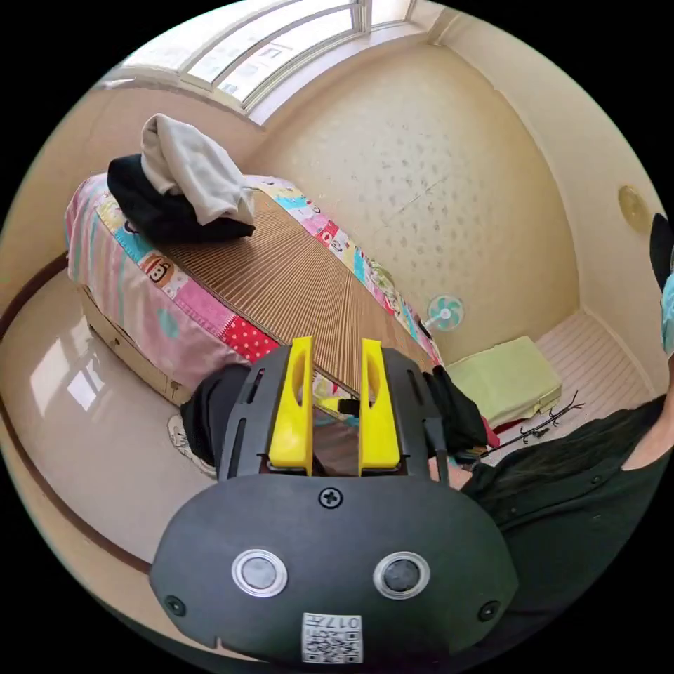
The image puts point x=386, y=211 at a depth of 1.7 m.
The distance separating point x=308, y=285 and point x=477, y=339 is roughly 2.7 m.
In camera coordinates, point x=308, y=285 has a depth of 0.8 m.
